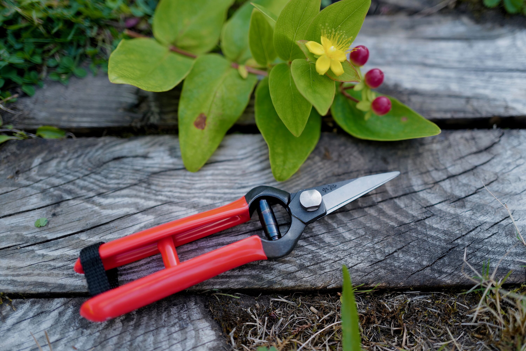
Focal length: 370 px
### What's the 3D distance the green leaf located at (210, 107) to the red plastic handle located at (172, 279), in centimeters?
It comes to 10.8 centimetres.

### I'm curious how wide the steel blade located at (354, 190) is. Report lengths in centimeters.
Close to 1.1 centimetres.

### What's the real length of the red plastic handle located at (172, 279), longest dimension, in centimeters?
I'd say 9.3 centimetres.

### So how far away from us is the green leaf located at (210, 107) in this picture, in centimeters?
23.2 centimetres or so.

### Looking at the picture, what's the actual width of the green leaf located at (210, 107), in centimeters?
Close to 3.8 centimetres.

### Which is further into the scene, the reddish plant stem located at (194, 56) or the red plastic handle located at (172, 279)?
The farther one is the reddish plant stem.

